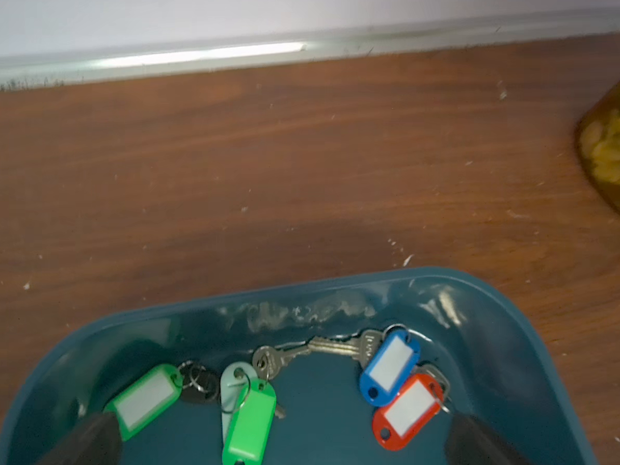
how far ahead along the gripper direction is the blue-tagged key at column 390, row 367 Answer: 0.089 m
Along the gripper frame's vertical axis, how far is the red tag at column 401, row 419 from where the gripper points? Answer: Down: 0.099 m
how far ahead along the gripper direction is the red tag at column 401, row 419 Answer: 0.071 m
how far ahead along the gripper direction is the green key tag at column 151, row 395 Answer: 0.071 m
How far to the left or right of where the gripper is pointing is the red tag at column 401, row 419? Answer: Right: 0.073 m
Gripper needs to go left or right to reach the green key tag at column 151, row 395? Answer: Left
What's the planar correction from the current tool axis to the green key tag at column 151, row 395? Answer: Left: 0.069 m, then down: 0.081 m
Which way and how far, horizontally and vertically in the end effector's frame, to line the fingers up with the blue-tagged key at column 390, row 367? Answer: Right: 0.069 m, then down: 0.080 m
